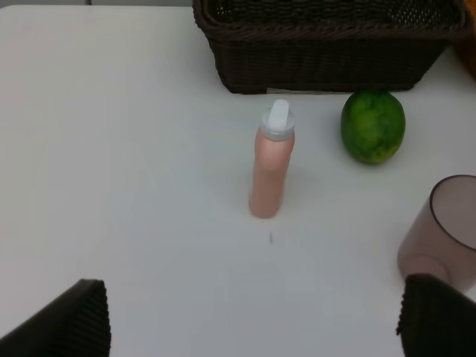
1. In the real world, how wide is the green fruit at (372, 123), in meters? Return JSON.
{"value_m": 0.062}
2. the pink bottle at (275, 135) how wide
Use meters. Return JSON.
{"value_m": 0.029}
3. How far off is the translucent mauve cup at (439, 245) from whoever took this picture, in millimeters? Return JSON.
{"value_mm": 330}
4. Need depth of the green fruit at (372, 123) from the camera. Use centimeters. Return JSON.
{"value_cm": 44.3}
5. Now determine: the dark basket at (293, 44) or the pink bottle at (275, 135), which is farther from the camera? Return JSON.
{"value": "dark basket"}
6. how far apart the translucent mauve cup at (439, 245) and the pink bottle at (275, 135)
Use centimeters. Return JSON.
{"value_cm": 14.5}
